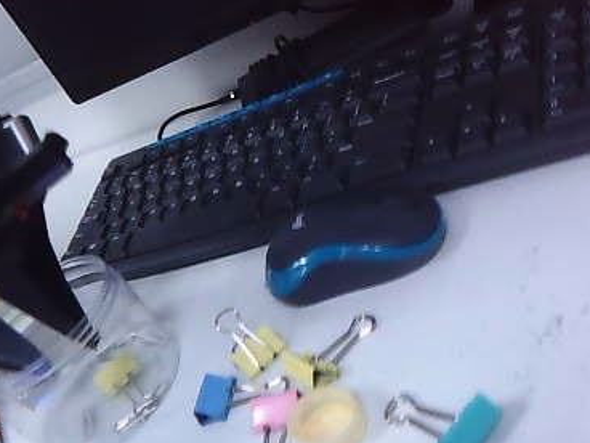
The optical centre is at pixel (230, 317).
**Question:** Where is the blue clip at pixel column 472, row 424 located with respect to the camera? Answer as x, y, z in cm, with axes x right, y down, z forward.
**Answer:** (8.8, 3.9, 26.8)

**Question:** Give me the signed offset of the blue computer mouse from the camera along each of the axes x right, y down, z forward, in cm.
**Answer:** (5.3, -3.4, 36.1)

